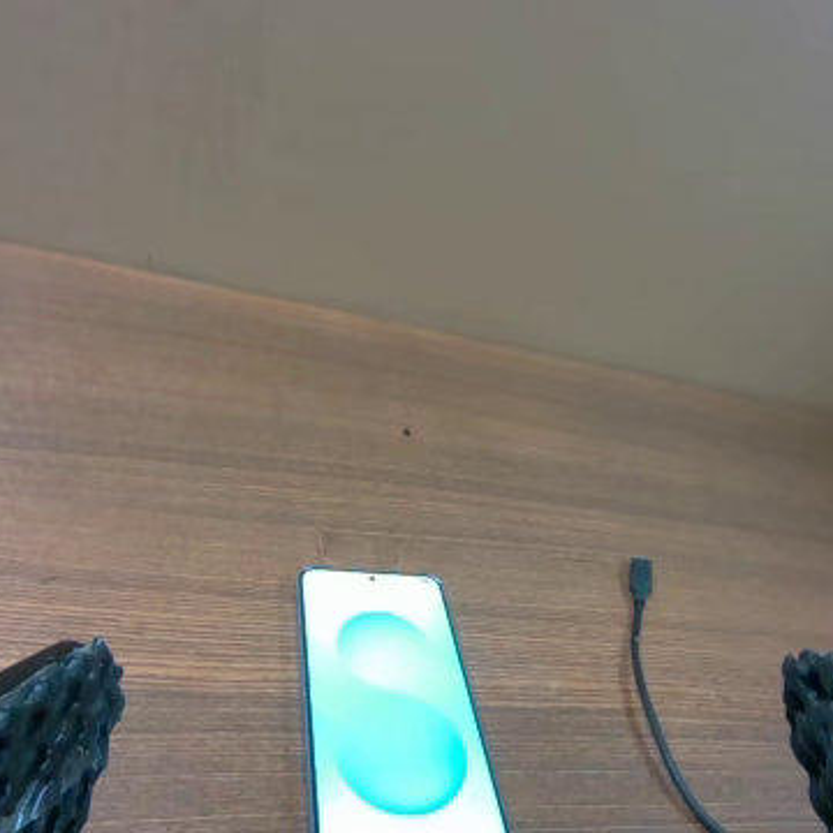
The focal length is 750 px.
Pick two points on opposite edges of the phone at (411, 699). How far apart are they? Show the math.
Physical span ≈ 6.8 cm
Edges: (306, 705), (470, 696)
Span in the image = sqrt((470 - 306)^2 + (705 - 696)^2) = 164 px
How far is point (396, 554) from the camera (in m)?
0.385
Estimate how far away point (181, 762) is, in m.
0.257
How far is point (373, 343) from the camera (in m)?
0.586
